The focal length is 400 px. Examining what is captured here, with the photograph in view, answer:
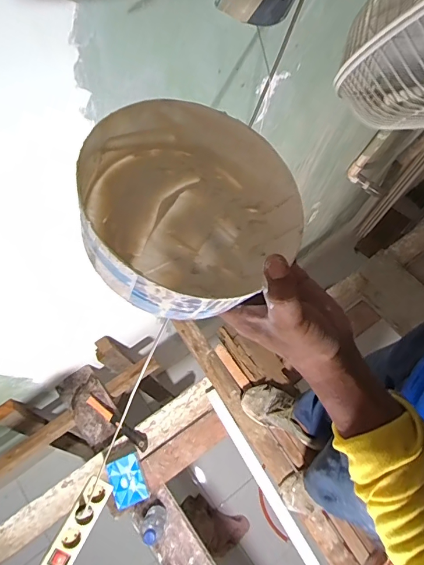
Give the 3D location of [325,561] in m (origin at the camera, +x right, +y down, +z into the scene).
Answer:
(0.342, 0.840, 1.203)

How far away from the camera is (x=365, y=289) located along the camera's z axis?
4.975ft

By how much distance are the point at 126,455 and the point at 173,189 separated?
1.05 meters

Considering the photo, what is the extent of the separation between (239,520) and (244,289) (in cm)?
234.2

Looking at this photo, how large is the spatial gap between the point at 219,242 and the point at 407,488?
26.0 cm

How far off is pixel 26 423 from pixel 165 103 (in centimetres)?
125.0

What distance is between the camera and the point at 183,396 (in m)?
1.33

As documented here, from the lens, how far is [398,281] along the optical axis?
1.51 m

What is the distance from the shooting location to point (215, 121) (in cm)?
35.1

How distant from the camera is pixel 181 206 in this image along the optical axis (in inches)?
14.44

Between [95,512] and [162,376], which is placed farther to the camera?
[162,376]

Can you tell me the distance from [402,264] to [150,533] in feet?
4.22

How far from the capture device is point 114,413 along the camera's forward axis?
132.2 centimetres

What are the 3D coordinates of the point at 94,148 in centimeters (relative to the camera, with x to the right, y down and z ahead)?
(-9.4, -10.8, 32.1)

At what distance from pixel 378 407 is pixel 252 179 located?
0.23 metres

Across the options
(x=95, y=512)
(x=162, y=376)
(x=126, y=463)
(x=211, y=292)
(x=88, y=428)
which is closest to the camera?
(x=211, y=292)

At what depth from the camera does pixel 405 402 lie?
0.37 metres

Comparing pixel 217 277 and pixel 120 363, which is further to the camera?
pixel 120 363

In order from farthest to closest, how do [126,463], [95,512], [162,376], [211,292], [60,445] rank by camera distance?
[162,376] > [60,445] > [126,463] > [95,512] > [211,292]

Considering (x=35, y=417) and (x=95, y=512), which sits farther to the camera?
(x=35, y=417)

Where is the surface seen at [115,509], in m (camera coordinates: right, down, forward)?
(-0.290, 0.678, 1.196)

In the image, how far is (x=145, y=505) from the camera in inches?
51.55

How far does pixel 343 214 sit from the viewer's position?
2.17 m
